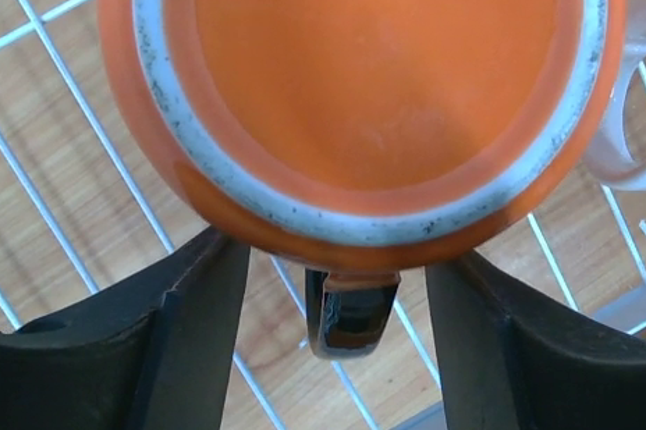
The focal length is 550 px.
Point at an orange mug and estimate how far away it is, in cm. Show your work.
Pixel: (362, 21)
Edges: (113, 91), (610, 91)
Span in pixels = 610 - 113 = 497 px
True span ≈ 7.5 cm
Depth = focal length * true span / span in pixels = 550 * 7.5 / 497 = 8.3 cm
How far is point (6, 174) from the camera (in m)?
0.201
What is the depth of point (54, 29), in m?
0.195
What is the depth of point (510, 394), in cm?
7.3
